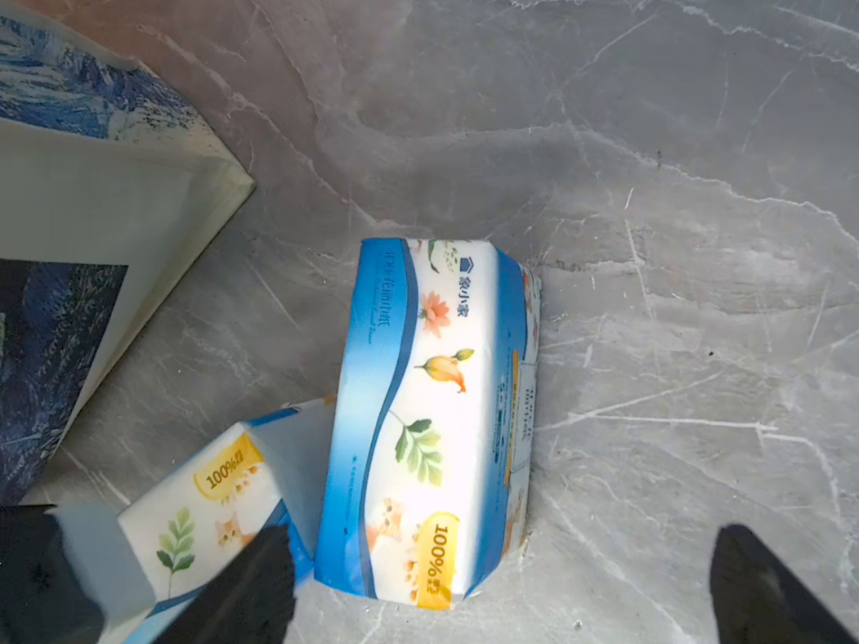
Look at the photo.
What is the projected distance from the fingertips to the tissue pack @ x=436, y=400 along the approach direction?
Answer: 106 mm
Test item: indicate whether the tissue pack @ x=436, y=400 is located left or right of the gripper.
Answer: left
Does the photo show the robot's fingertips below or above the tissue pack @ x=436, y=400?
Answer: below
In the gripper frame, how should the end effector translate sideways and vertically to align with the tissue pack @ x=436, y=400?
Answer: left by 29 mm, down by 61 mm
